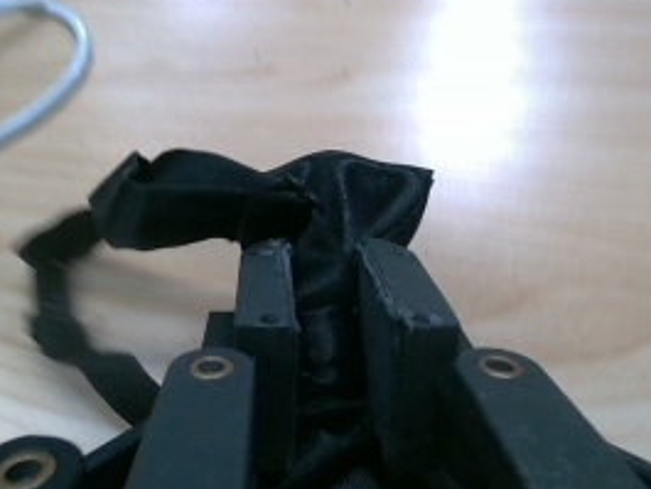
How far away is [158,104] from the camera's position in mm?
213

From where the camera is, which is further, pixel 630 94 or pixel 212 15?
pixel 212 15

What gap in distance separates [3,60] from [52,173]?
91 millimetres

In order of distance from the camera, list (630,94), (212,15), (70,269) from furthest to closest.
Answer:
(212,15)
(630,94)
(70,269)

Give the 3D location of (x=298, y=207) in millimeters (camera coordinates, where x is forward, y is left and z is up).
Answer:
(107, 6, 7)

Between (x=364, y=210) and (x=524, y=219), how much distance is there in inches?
3.22

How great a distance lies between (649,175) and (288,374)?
16.3cm

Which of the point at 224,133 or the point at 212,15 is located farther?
the point at 212,15

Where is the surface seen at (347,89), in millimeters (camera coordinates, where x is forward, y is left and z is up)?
(217, -8, 62)

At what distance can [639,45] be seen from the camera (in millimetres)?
235

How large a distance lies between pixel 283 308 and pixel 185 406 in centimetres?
2.2

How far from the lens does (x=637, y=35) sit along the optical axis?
240 mm

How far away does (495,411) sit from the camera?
63 millimetres

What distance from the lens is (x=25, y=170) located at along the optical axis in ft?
0.620

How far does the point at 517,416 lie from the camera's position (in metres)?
0.062

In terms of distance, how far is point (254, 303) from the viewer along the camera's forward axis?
80 mm

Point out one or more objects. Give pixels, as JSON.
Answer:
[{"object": "black bow tie", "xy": [340, 210]}]

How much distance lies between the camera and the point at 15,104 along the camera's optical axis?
215 millimetres
